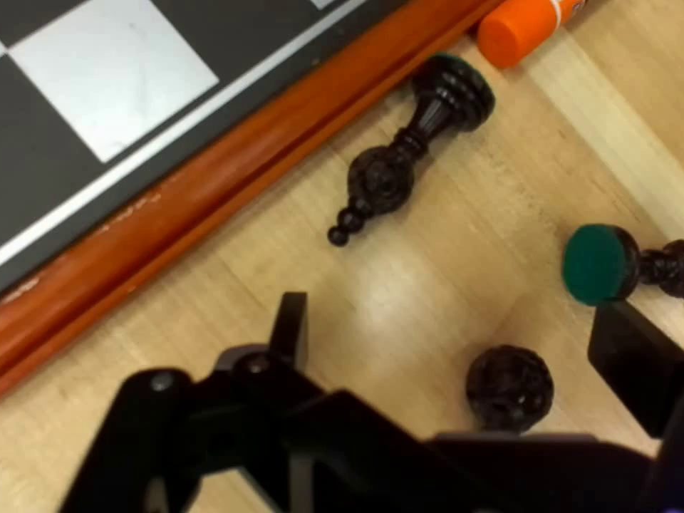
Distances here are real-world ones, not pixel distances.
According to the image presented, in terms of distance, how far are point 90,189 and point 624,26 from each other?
203 mm

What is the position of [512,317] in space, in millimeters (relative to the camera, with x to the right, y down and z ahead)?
(60, 21, 182)

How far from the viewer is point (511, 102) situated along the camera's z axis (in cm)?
19.2

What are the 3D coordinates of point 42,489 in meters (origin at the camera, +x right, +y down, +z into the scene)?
(-0.086, 0.067, 0.153)

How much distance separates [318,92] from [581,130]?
0.103 m

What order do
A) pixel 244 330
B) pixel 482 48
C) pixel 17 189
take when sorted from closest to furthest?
pixel 17 189
pixel 244 330
pixel 482 48

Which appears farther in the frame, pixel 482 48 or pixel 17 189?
pixel 482 48

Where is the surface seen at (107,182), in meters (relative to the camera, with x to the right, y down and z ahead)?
(-0.065, -0.020, 0.146)

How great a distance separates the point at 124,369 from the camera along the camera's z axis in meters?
0.160

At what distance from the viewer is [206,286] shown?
16.6cm

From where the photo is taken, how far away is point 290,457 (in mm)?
94

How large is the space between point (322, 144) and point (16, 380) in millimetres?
112

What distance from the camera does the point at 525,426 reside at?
16.3 centimetres

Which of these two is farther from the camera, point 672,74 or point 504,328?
point 672,74

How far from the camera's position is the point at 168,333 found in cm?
16.3

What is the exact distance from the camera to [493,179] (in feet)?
0.614

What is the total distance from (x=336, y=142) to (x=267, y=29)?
41mm

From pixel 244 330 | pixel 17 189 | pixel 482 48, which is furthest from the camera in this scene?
pixel 482 48

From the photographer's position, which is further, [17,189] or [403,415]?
[403,415]

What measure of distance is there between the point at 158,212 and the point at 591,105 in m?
0.161

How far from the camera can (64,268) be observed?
0.474 ft

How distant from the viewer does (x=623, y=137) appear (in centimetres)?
19.8

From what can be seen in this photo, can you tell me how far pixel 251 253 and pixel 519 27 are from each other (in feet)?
0.385
